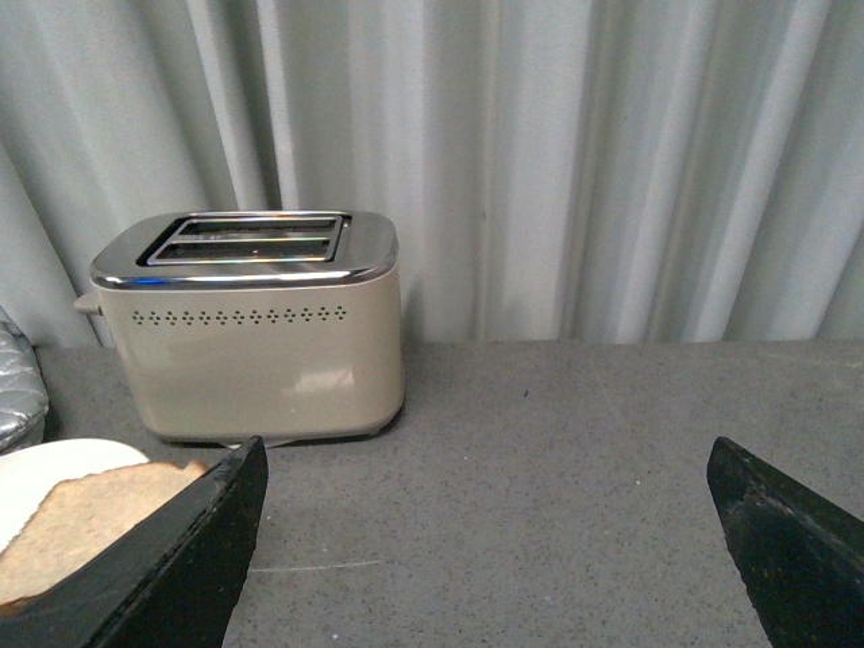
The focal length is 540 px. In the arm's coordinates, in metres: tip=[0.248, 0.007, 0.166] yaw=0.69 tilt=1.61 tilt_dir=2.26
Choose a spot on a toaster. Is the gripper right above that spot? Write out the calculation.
Toaster: at (250, 331)
Spot straight below the gripper: below the picture
Error right in the picture ≈ -0.161 m
Error up in the picture ≈ 0.304 m
Picture right, in the arm's axes = (cos(yaw), sin(yaw)) = (cos(0.69), sin(0.69)) = (0.771, 0.637)
Picture up, in the arm's axes = (-sin(yaw), cos(yaw)) = (-0.637, 0.771)
Move = error right * picture right + error up * picture up = -0.161 * (0.771, 0.637) + 0.304 * (-0.637, 0.771) = (-0.318, 0.132) m
New position = tip + move = (0.248, 0.007) + (-0.318, 0.132) = (-0.070, 0.139) m
Length of the move = sqrt((-0.318)^2 + 0.132^2) = 0.344 m
Lined up (within 0.02 m)? 0.344 >= 0.02, so no
